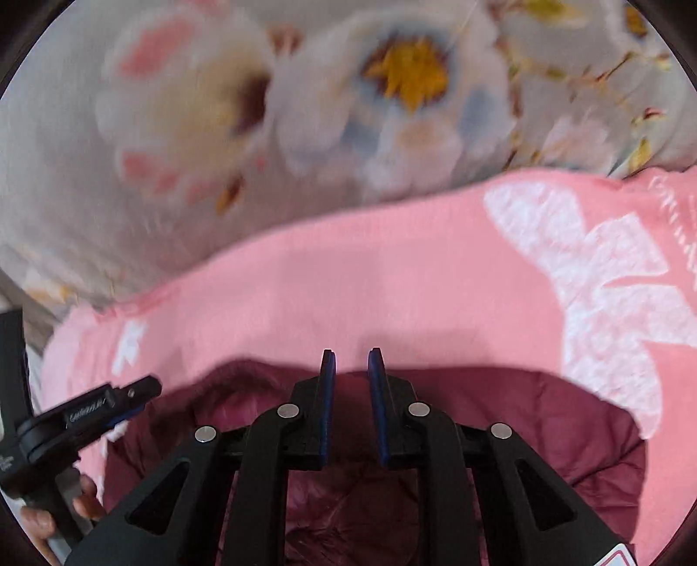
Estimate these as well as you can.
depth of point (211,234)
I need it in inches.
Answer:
The depth is 11.0 in.
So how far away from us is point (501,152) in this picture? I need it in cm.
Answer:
The depth is 22.2 cm.
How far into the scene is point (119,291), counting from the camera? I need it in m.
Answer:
Roughly 0.347 m.
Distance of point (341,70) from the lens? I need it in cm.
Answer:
Its depth is about 14.9 cm.
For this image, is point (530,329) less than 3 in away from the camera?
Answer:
no
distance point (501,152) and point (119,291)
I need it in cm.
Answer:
The distance is about 59.6 cm.
